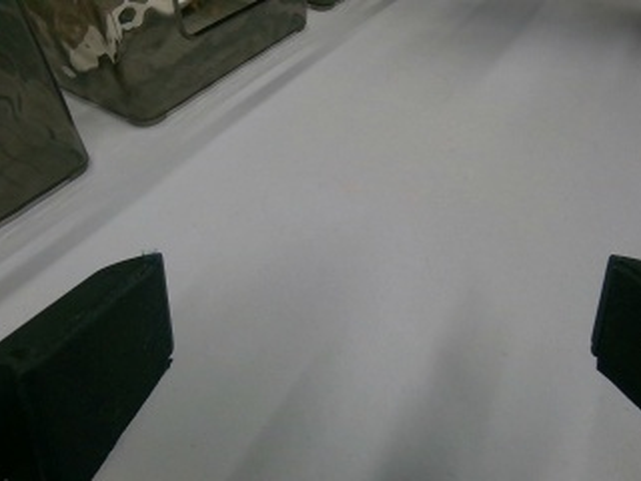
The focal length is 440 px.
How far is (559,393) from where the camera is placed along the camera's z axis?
14.3 centimetres

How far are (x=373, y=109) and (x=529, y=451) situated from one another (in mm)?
181

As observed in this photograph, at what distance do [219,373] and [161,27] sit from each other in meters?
0.15

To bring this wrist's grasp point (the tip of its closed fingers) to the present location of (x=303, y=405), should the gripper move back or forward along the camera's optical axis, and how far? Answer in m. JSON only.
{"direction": "forward", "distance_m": 0.025}

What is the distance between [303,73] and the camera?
10.29 inches

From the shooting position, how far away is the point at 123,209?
0.19 m

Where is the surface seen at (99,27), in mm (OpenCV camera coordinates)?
(-92, -89, 185)

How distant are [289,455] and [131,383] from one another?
0.229 feet

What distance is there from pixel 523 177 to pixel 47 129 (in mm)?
213

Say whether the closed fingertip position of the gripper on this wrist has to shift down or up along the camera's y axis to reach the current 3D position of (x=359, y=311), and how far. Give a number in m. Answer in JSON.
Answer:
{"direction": "down", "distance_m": 0.019}

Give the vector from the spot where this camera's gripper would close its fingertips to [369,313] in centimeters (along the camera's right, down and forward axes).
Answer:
(0.3, 1.9, 4.7)

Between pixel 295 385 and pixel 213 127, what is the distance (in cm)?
14.1

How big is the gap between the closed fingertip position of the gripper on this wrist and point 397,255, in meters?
0.07

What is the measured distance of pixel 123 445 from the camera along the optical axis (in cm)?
12.8

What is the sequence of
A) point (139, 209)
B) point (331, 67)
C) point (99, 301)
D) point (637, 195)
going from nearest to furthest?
point (99, 301) → point (139, 209) → point (637, 195) → point (331, 67)

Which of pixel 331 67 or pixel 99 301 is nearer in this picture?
pixel 99 301

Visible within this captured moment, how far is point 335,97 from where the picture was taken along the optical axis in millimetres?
247

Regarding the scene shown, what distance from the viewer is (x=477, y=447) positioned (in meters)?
0.13

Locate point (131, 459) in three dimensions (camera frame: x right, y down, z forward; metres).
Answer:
(-0.054, 0.063, 0.126)

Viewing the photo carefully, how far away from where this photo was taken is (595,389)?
0.14 meters

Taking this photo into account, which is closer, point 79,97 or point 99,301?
point 99,301

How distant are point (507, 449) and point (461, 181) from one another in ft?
0.40

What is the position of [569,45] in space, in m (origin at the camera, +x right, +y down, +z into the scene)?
(0.182, -0.142, 0.306)

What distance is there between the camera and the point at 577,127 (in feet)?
0.79

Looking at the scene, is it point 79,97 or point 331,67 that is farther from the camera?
point 331,67

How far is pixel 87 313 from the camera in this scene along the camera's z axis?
66 mm

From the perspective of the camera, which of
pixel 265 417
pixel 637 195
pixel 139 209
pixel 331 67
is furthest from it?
pixel 331 67
